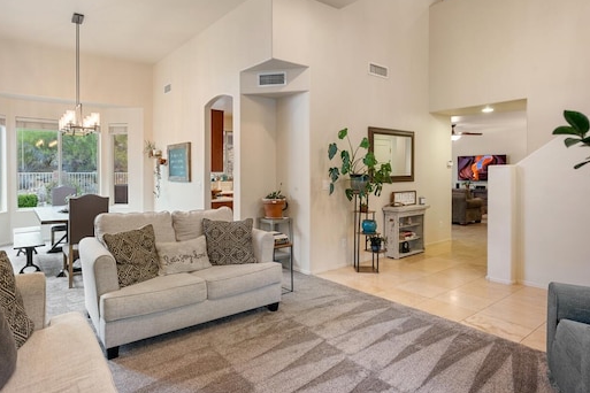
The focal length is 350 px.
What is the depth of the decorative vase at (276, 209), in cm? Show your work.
Edges: (262, 207), (287, 207)
Actual size ≈ 33.2 cm
Apparent size = 287 - 262 = 25 px
Distance from the camera = focal length * actual size / apparent size = 350 * 33.2 / 25 = 464.8 cm
